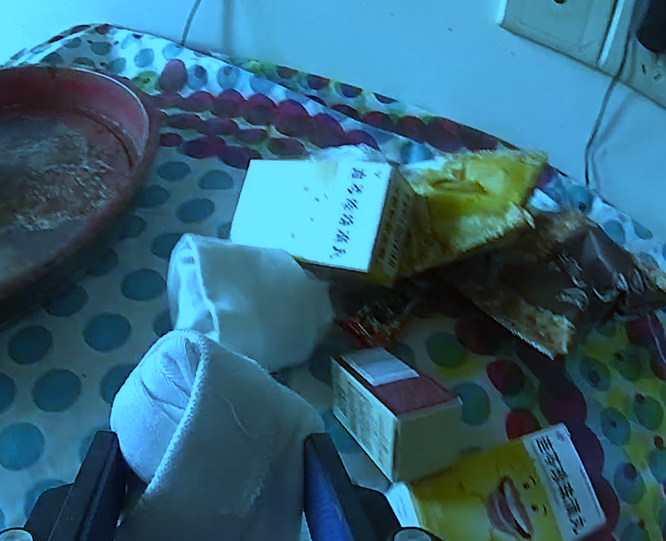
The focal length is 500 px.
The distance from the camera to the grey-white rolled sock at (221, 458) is 9.9 cm.
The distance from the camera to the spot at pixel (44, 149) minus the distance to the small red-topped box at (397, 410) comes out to 17.0 cm.
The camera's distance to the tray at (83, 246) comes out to 22.4 cm.
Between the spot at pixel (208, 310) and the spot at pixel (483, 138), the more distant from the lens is the spot at pixel (483, 138).
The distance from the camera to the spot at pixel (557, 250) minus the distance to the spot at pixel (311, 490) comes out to 17.1 cm.
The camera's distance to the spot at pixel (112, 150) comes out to 34.6 cm.
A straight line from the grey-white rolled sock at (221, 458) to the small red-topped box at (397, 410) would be 8.4 cm long.
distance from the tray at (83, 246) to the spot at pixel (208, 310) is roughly 8.0 cm
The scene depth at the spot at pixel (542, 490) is 18.2 cm.
